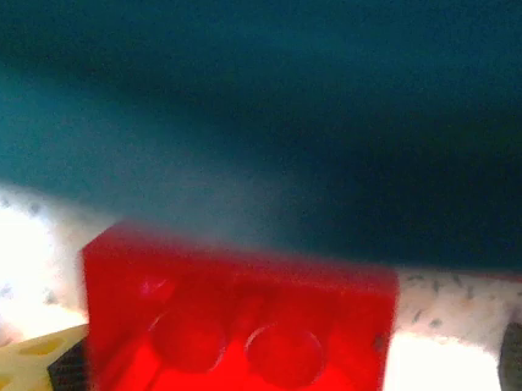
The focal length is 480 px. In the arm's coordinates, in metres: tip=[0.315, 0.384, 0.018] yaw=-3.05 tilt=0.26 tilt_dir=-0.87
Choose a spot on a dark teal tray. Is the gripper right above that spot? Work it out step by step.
Dark teal tray: at (302, 56)
Going straight down, the gripper lands at: (310, 348)
Error right in the picture: about -0.002 m
Error up in the picture: about 0.055 m
Picture right, in the arm's axes = (cos(yaw), sin(yaw)) = (cos(-3.05), sin(-3.05)) = (-0.996, -0.091)
Picture up, in the arm's axes = (-sin(yaw), cos(yaw)) = (0.091, -0.996)
Move = error right * picture right + error up * picture up = -0.002 * (-0.996, -0.091) + 0.055 * (0.091, -0.996) = (0.007, -0.055) m
Target = tip + move = (0.315, 0.384) + (0.007, -0.055) = (0.322, 0.329) m
Distance to move = sqrt(0.007^2 + (-0.055)^2) = 0.055 m
Lined up (within 0.02 m)? 0.055 >= 0.02, so no
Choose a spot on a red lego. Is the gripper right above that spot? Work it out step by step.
Red lego: at (241, 347)
Going straight down, the gripper lands at: (310, 348)
Error right in the picture: about -0.009 m
Error up in the picture: about 0.012 m
Picture right, in the arm's axes = (cos(yaw), sin(yaw)) = (cos(-3.05), sin(-3.05)) = (-0.996, -0.091)
Picture up, in the arm's axes = (-sin(yaw), cos(yaw)) = (0.091, -0.996)
Move = error right * picture right + error up * picture up = -0.009 * (-0.996, -0.091) + 0.012 * (0.091, -0.996) = (0.010, -0.011) m
Target = tip + move = (0.315, 0.384) + (0.010, -0.011) = (0.325, 0.373) m
Distance to move = sqrt(0.010^2 + (-0.011)^2) = 0.015 m
Lined up (within 0.02 m)? 0.015 < 0.02, so yes
